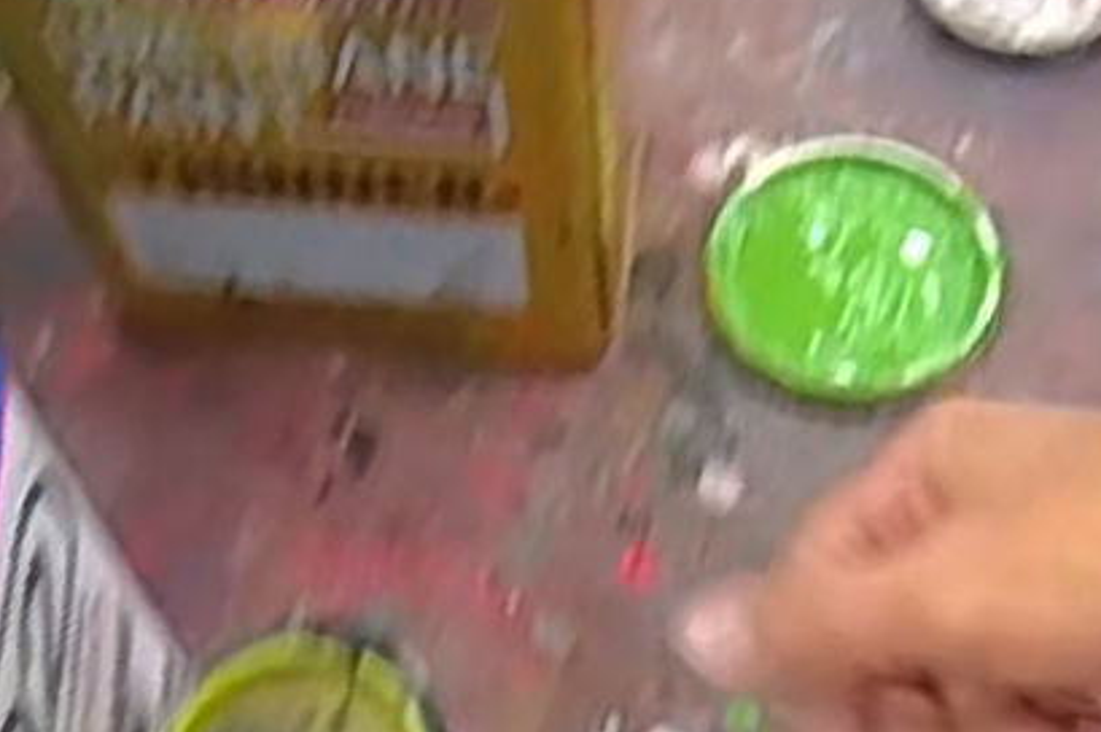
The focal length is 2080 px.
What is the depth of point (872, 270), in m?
0.66
